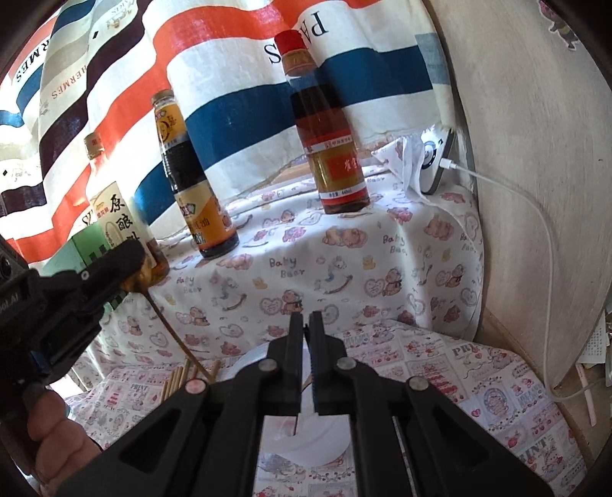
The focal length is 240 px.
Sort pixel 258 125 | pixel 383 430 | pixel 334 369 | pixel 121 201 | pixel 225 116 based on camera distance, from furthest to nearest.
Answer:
1. pixel 121 201
2. pixel 258 125
3. pixel 225 116
4. pixel 334 369
5. pixel 383 430

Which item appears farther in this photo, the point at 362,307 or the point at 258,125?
the point at 362,307

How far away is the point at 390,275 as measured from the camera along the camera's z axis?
0.276 m

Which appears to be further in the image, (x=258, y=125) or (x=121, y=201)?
(x=121, y=201)

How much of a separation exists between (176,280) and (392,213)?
28.0 centimetres

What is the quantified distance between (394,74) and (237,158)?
206mm

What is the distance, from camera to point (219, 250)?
29.1 cm

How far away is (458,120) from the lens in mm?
193

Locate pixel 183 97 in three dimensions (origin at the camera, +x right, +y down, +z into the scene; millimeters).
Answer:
(-126, -168, 178)

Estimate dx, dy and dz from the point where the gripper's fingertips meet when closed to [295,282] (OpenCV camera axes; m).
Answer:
(-0.012, -0.008, 0.141)

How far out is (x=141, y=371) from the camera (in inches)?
13.00

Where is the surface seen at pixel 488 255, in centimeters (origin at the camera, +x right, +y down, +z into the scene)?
(23.1, -0.3, 22.6)

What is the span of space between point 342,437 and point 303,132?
336 millimetres

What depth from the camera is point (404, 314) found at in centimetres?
29.8

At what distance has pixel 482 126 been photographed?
0.523 feet

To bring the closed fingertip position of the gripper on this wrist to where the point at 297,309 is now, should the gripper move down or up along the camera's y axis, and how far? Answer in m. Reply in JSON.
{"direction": "down", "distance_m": 0.028}

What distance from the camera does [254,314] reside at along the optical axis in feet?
0.943

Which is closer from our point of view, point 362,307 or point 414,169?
point 414,169

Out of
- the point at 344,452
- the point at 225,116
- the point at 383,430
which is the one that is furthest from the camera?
the point at 225,116

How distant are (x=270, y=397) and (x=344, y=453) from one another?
0.169m

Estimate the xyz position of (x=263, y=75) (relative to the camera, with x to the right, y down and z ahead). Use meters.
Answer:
(-0.048, -0.218, 0.213)

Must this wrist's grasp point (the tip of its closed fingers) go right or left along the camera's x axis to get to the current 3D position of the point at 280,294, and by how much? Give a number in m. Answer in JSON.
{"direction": "left", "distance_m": 0.029}

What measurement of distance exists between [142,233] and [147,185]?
0.246 feet

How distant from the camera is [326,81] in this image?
0.215 m

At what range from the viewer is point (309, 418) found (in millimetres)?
205

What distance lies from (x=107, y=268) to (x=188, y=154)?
20.1 centimetres

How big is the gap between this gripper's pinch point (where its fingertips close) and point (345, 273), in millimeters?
149
